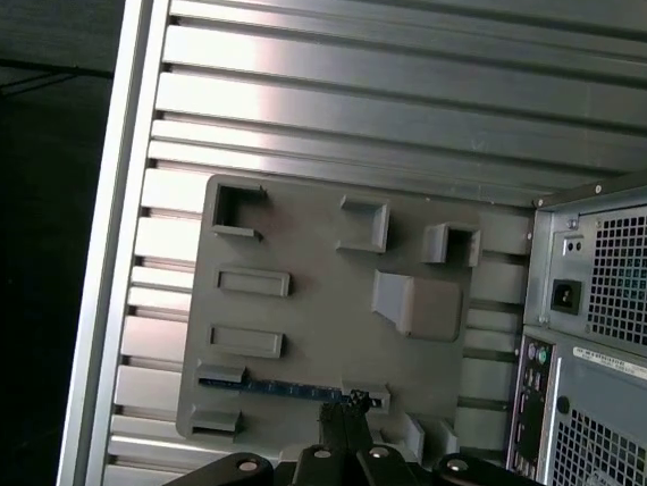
### Roughly how far is the grey holder plate near (326, 320) from the surface at (86, 463) in the actual scene?
0.223 m

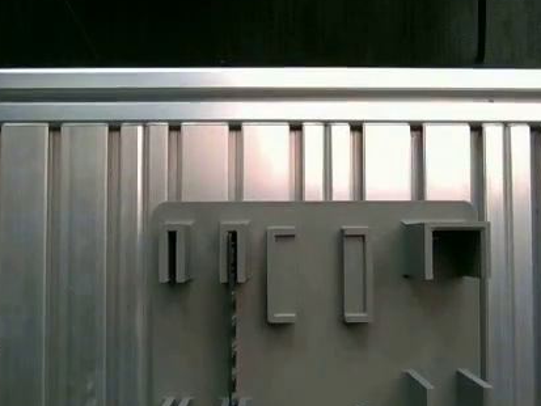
### Roughly how far is the surface at (127, 174) from the ram near (233, 343) in the actual scene?
0.129 m

